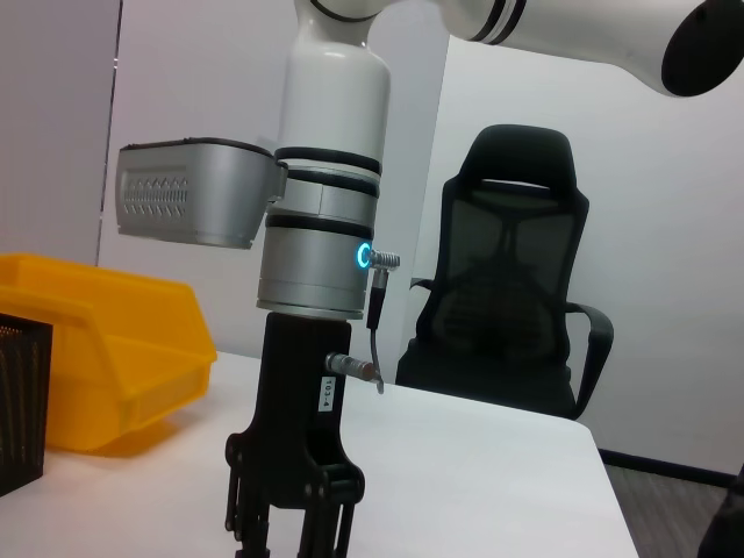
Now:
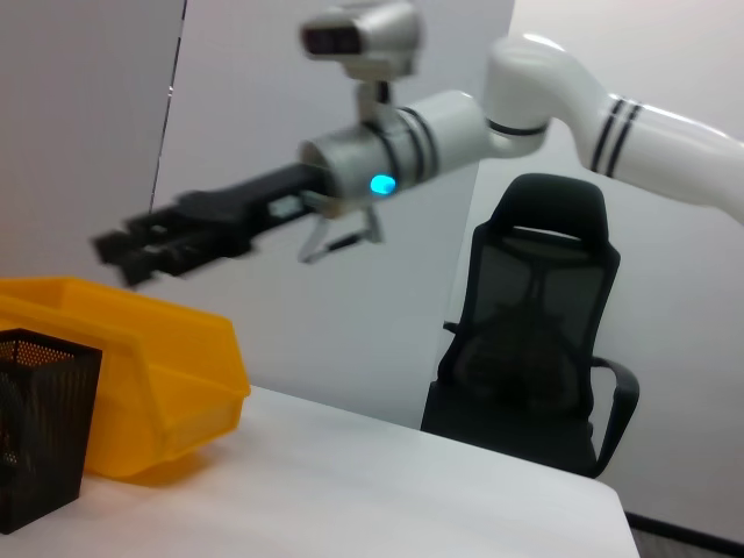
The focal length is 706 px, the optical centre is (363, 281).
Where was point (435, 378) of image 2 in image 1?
[414, 335]
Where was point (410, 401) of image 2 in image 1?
[383, 358]
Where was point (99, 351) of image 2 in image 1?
[49, 325]
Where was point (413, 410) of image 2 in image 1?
[386, 367]
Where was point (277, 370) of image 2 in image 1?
[247, 335]
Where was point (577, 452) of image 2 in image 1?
[555, 396]
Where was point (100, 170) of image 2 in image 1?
[46, 142]
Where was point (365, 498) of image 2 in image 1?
hidden
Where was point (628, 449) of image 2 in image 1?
[606, 391]
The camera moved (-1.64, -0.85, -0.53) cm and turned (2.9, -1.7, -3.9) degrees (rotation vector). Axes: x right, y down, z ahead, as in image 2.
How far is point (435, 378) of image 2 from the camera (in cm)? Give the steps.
In image 1: (414, 335)
Lens distortion: small
Without the rotation = (414, 335) rotated by (-2.9, 1.7, 3.9) degrees = (430, 375)
Shift in x = 430 − 435 = -5 px, too small to triangulate
Depth by eye ≈ 239.7 cm
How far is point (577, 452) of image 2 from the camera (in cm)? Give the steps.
In image 1: (555, 396)
Lens distortion: small
Without the rotation = (555, 396) rotated by (-2.9, 1.7, 3.9) degrees = (570, 448)
Shift in x = 570 − 577 = -7 px, too small to triangulate
Depth by eye ≈ 197.1 cm
